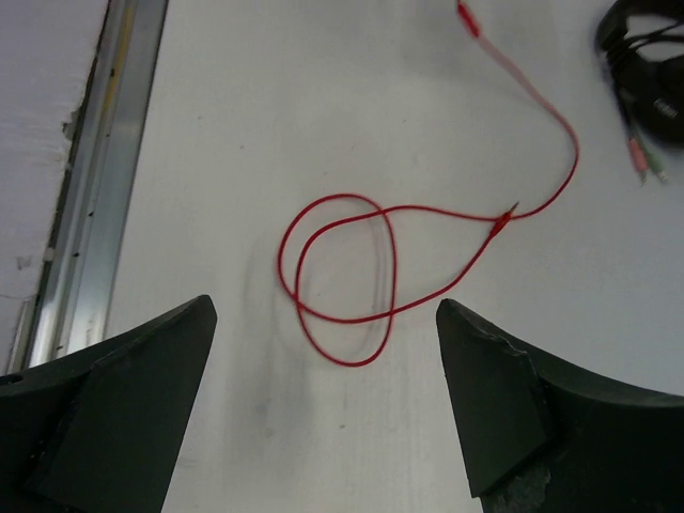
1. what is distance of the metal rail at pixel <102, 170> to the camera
0.288 meters
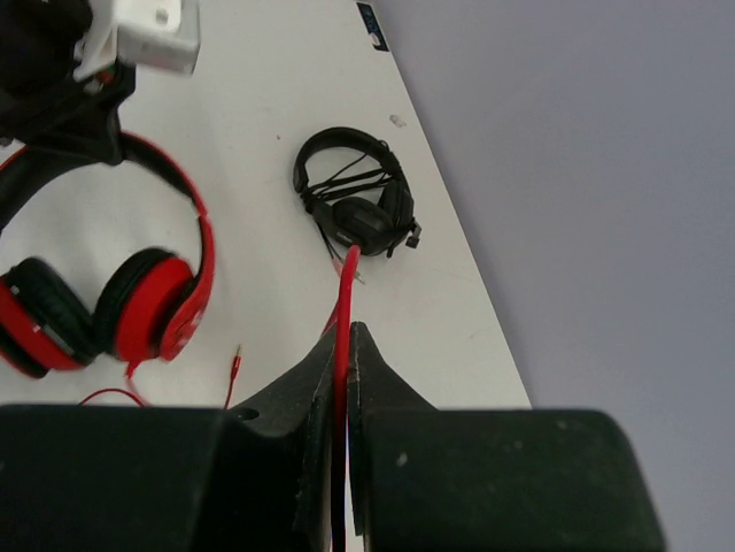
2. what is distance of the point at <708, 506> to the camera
0.521 meters
